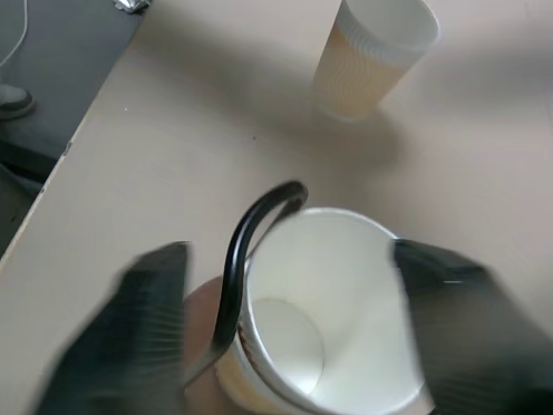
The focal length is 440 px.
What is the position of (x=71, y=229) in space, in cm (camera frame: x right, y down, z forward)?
(-11.6, 1.2, 24.1)

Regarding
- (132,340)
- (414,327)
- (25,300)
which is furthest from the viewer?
(25,300)

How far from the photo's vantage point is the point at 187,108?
1.021 ft

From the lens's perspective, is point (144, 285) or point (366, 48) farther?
point (366, 48)

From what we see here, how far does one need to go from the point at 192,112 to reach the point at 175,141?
30mm

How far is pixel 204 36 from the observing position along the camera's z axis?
0.35 m

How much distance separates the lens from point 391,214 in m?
0.33

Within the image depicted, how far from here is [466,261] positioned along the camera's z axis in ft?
0.28

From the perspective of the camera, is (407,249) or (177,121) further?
(177,121)

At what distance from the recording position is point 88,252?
0.783ft

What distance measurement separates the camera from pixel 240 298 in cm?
12.6

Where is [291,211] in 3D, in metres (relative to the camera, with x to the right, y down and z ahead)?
(0.005, 0.001, 0.159)

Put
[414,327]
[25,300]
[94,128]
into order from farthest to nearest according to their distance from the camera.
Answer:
[94,128]
[25,300]
[414,327]

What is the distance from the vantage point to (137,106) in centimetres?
29.7

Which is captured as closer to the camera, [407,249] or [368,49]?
[407,249]

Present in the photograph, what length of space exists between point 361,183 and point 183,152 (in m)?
0.13

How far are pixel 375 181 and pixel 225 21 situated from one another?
0.18m

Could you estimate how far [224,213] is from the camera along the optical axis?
280 mm

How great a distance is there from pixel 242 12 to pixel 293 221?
0.29 m

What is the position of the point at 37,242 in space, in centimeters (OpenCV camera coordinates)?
(-13.0, 1.9, 23.1)

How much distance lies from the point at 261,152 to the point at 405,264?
0.751 feet

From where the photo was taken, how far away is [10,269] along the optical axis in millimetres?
220

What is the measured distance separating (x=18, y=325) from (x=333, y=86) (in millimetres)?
259
